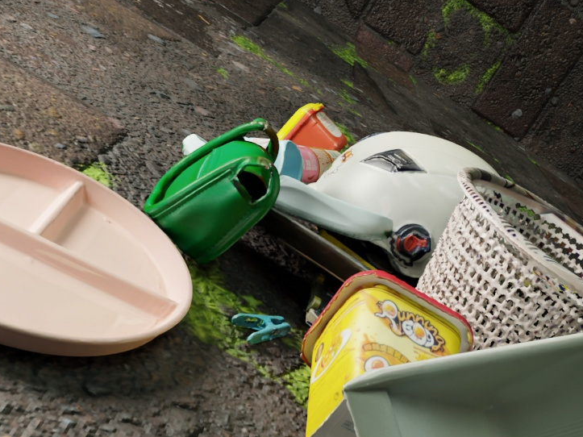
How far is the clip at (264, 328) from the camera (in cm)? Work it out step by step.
Opposite edges: (231, 323), (291, 327)
Physical span: about 5.0 cm
Span in pixels = sqrt((291 - 231)^2 + (327 - 323)^2) = 60 px
Focal length: about 740 px
Depth = focal length * physical span / span in pixels = 740 * 5.0 / 60 = 61.7 cm
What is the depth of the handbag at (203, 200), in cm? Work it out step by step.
Opposite edges: (165, 233), (276, 133)
Physical span: about 13.3 cm
Span in pixels = sqrt((276 - 165)^2 + (233 - 133)^2) = 149 px
Depth = focal length * physical span / span in pixels = 740 * 13.3 / 149 = 66.1 cm
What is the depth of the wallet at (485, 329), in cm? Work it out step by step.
Opposite edges: (444, 303), (516, 343)
Physical span: about 10.0 cm
Span in pixels = sqrt((516 - 444)^2 + (343 - 303)^2) = 82 px
Depth = focal length * physical span / span in pixels = 740 * 10.0 / 82 = 90.2 cm
